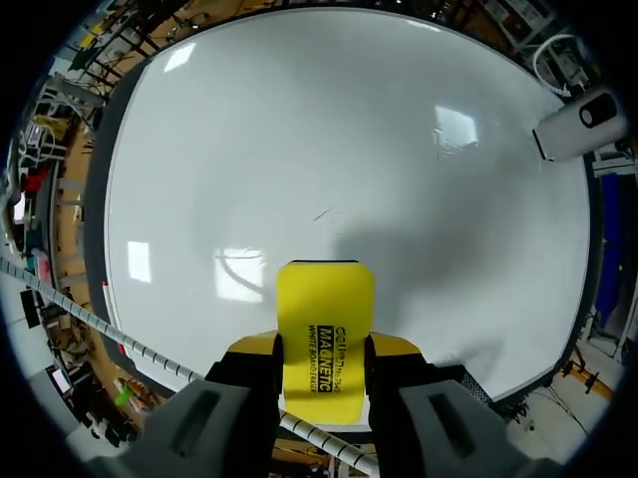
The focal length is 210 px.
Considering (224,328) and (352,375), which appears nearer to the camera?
(352,375)

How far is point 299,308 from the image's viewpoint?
9.5cm

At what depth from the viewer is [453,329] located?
0.18 metres

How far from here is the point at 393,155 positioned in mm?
168

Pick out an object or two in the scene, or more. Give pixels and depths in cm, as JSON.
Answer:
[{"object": "eraser", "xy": [326, 334], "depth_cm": 9.4}, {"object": "whiteboard", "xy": [349, 130], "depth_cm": 16.8}]

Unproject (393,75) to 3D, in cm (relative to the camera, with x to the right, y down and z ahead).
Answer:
(7.3, -17.8, 16.0)

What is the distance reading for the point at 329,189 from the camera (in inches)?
6.83

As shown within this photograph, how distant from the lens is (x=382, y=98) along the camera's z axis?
163 mm

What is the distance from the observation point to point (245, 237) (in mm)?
180

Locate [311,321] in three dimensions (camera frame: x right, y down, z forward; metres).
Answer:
(-0.006, 0.036, 0.094)

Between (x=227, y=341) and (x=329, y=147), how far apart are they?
0.22m

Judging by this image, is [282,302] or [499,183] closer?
[282,302]

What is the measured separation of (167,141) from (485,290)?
399 millimetres

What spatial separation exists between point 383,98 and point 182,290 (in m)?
0.29

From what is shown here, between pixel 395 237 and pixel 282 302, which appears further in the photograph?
pixel 395 237

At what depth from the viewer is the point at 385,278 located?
0.18m

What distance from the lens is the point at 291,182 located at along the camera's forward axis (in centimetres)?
17.5

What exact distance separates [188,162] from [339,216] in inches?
6.67
